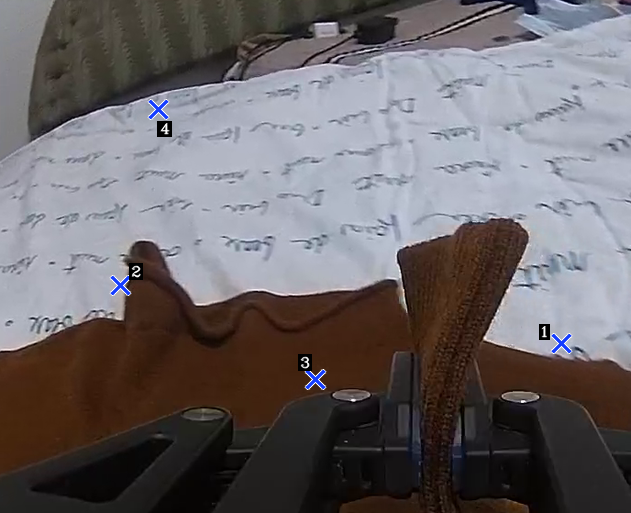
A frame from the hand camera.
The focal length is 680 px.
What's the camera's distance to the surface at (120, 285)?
43.0 centimetres.
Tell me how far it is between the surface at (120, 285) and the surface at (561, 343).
27.5 centimetres.
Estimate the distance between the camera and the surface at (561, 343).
28.1 centimetres.
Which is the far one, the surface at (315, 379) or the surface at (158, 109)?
The surface at (158, 109).
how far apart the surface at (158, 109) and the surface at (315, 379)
50.4 centimetres.
